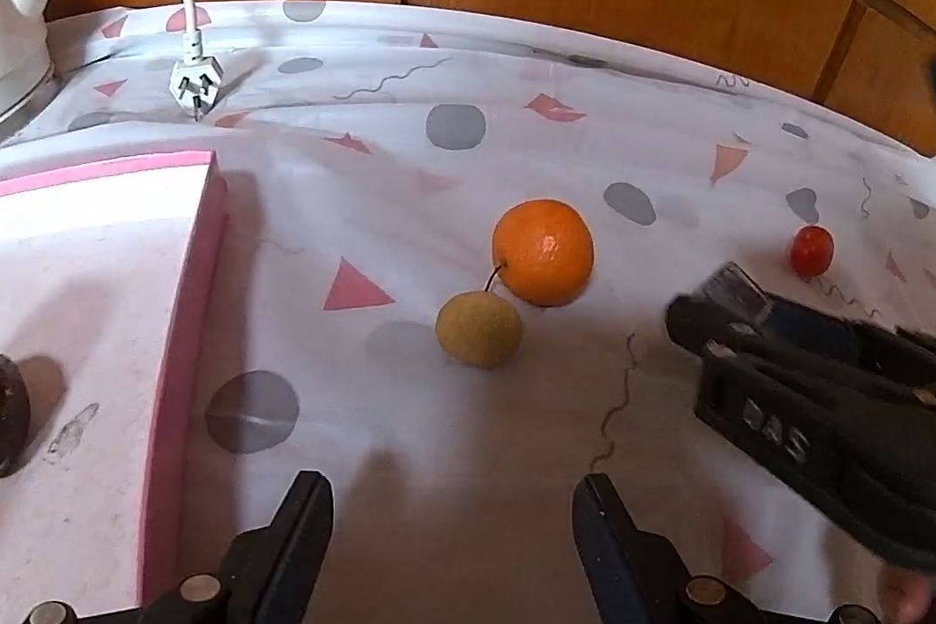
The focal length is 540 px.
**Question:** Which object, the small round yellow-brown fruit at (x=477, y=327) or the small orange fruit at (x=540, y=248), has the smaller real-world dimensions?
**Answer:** the small round yellow-brown fruit

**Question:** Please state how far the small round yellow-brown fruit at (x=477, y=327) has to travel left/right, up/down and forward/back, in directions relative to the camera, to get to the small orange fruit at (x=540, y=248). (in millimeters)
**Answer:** right by 24 mm, up by 29 mm, forward by 14 mm

